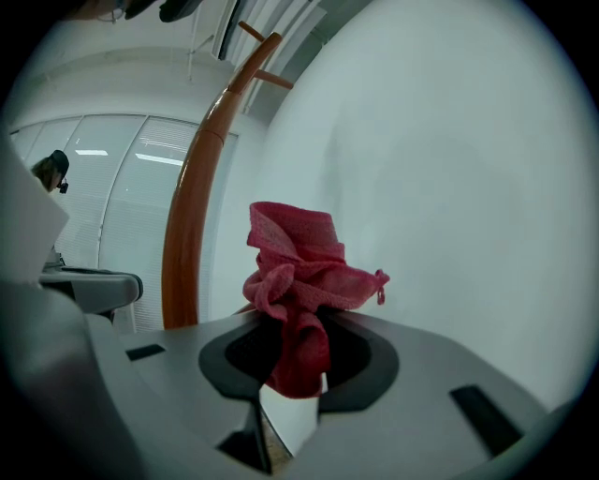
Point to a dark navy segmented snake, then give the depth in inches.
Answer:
I can't see the dark navy segmented snake here.
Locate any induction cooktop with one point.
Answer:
I can't tell, because I don't see any induction cooktop.
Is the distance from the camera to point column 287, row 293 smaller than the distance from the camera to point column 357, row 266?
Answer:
yes
